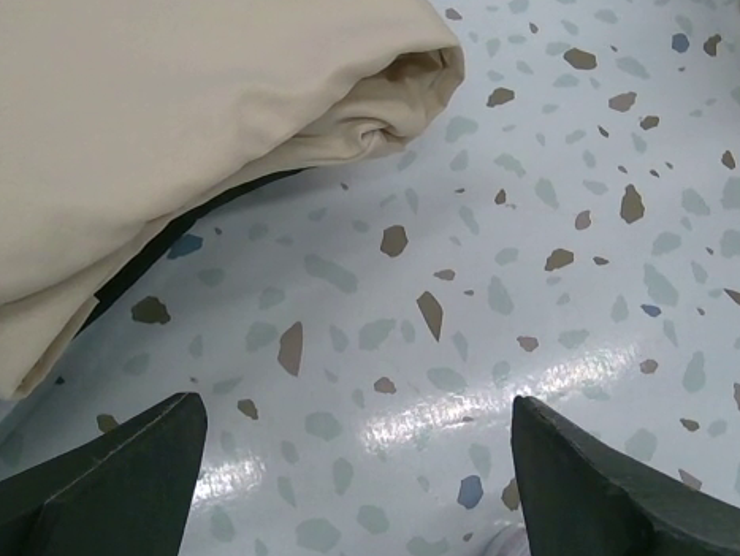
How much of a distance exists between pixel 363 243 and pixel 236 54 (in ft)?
0.492

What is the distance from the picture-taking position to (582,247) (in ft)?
1.123

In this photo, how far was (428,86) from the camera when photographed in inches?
10.09

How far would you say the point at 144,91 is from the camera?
0.187 m

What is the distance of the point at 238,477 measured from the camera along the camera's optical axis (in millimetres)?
289

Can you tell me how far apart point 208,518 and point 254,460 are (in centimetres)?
3.3

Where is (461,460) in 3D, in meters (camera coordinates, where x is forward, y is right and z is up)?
(0.298, 0.045, -0.089)

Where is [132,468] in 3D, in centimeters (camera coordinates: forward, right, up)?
(10.4, -4.0, -3.2)

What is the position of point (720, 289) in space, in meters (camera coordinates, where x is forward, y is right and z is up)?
(0.338, 0.197, -0.006)

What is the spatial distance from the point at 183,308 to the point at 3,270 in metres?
0.156

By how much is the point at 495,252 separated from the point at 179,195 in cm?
20.0

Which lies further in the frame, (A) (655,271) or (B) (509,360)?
(A) (655,271)

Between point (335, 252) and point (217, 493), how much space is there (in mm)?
134

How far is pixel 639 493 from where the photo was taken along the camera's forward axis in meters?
0.084

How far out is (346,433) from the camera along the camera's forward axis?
0.299m

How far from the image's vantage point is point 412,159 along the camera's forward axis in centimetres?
35.5

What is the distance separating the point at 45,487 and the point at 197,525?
0.697ft

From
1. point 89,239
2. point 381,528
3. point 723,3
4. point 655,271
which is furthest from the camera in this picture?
point 723,3

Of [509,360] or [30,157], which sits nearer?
[30,157]

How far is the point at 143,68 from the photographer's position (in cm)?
19.0

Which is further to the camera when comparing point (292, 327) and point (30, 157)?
point (292, 327)

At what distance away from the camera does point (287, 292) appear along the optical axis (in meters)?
0.323

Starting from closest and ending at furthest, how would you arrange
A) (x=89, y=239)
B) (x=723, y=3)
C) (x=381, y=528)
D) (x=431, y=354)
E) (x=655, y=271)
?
1. (x=89, y=239)
2. (x=381, y=528)
3. (x=431, y=354)
4. (x=655, y=271)
5. (x=723, y=3)
